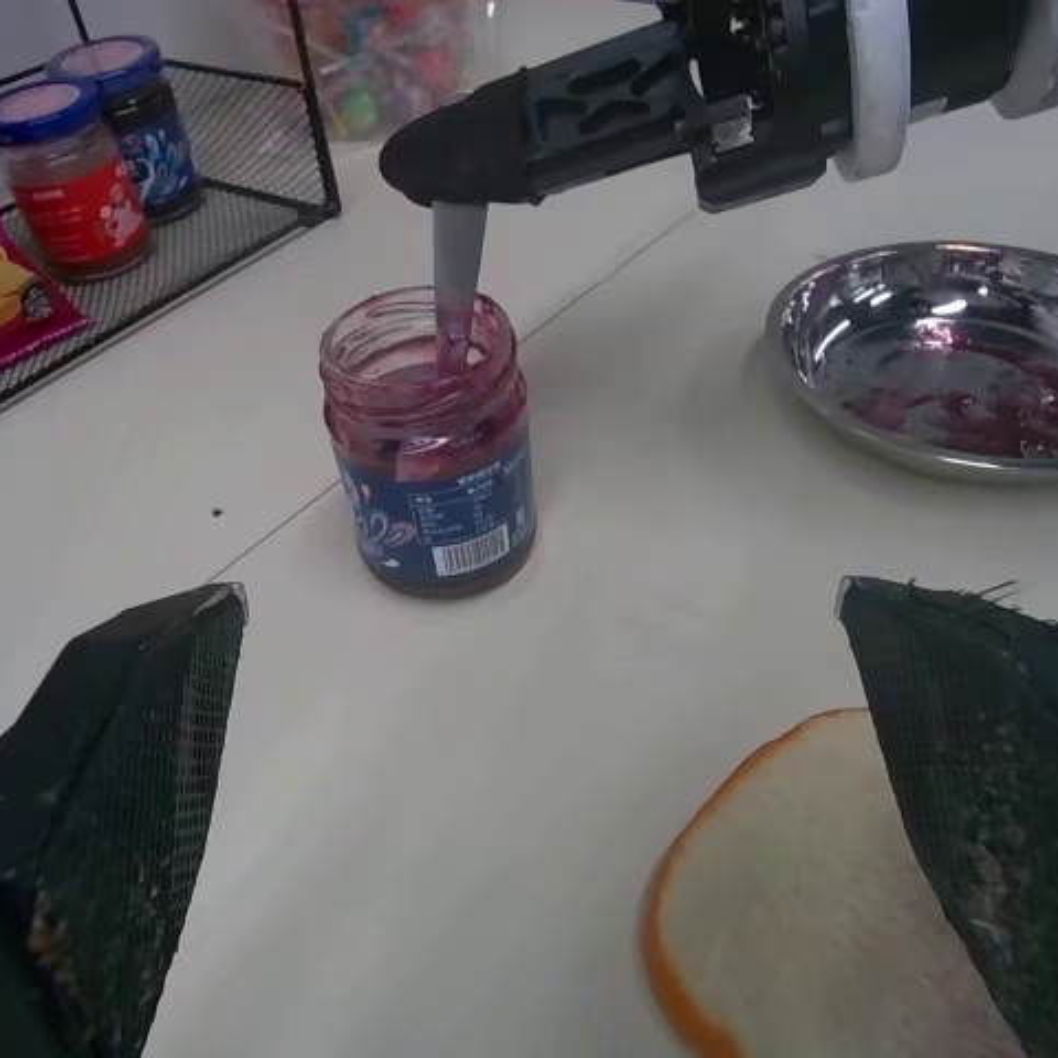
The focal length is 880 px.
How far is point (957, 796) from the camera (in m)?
0.078
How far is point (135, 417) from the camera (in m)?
0.361
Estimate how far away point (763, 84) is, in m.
0.190
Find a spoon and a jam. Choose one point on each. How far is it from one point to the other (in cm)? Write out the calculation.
Spoon: pixel (457, 276), depth: about 23.4 cm
Jam: pixel (430, 419), depth: about 22.4 cm
Gap in the image plane: about 4.0 cm
Depth gap = 23.4 - 22.4 = 1.0 cm
Straight-line distance = sqrt(gap in the image plane^2 + depth gap^2) = sqrt(4.0^2 + 1.0^2) = 4.1 cm
